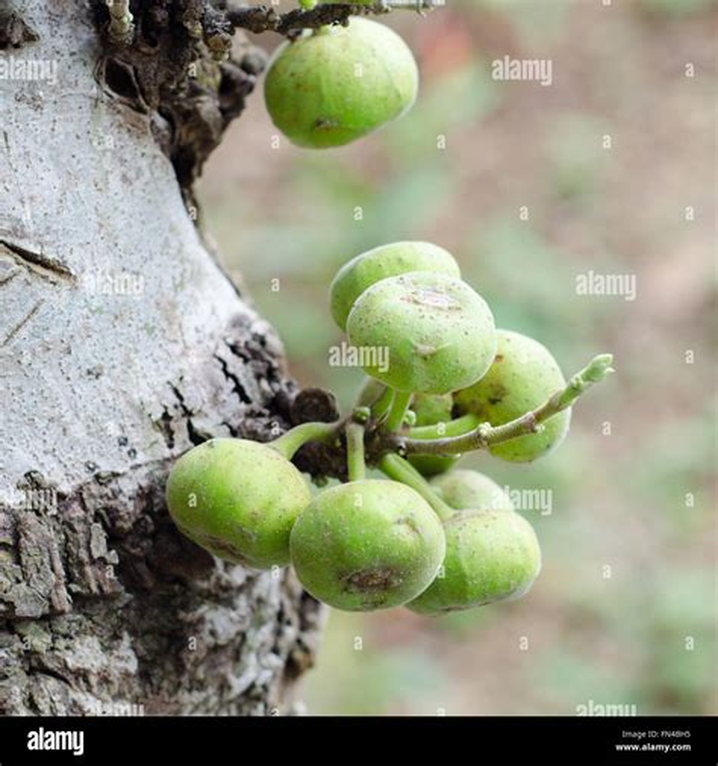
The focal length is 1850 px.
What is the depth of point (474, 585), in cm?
42.2
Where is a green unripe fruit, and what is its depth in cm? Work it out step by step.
Location: (340, 84)
Edges: (268, 109), (412, 56)
Apparent size = √((412 − 268)² + (109 − 56)²) = 153 px
True size ≈ 3.8 cm
Depth = focal length × true size / apparent size = 1850 × 3.8 / 153 = 45.9 cm
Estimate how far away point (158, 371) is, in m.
0.443
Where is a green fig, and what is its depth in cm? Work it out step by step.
Location: (367, 545)
Edges: (291, 554), (443, 536)
Apparent size = √((443 − 291)² + (554 − 536)²) = 153 px
True size ≈ 3.3 cm
Depth = focal length × true size / apparent size = 1850 × 3.3 / 153 = 39.9 cm
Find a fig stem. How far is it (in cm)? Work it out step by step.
Location: (511, 427)
Edges: (380, 451), (611, 373)
Apparent size = √((611 − 380)² + (451 − 373)²) = 244 px
True size ≈ 5.3 cm
Depth = focal length × true size / apparent size = 1850 × 5.3 / 244 = 40.2 cm
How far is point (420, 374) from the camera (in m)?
0.401
